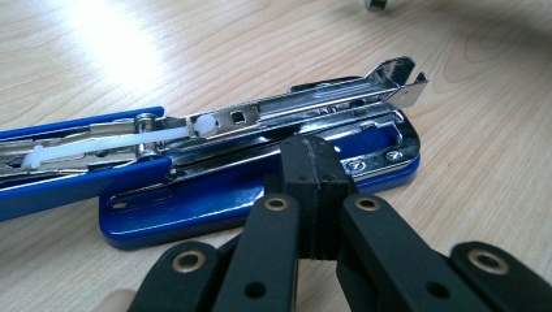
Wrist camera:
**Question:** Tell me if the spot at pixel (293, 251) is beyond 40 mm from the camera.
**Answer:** Yes

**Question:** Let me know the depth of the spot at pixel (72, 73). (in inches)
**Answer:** 6.0 in

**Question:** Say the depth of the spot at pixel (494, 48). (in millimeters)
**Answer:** 190 mm

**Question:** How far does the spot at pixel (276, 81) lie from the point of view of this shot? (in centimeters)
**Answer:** 16.1 cm

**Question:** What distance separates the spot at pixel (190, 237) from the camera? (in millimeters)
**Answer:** 104 mm

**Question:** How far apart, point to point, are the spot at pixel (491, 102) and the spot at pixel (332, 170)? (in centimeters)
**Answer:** 13.9 cm

